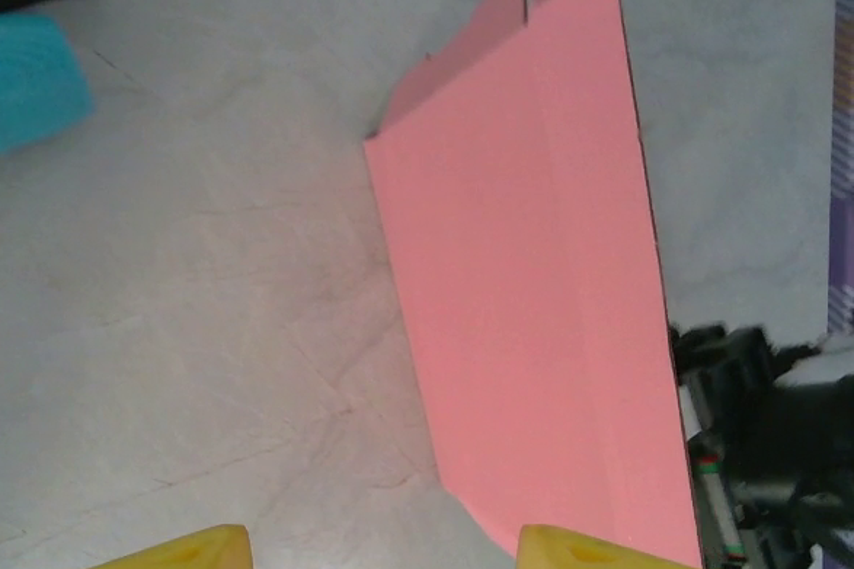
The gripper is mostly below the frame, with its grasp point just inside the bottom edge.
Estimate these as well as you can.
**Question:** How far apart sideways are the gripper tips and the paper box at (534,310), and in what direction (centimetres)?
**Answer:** 5.4 right

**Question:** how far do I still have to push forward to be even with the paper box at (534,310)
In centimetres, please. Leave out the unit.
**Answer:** 11.7

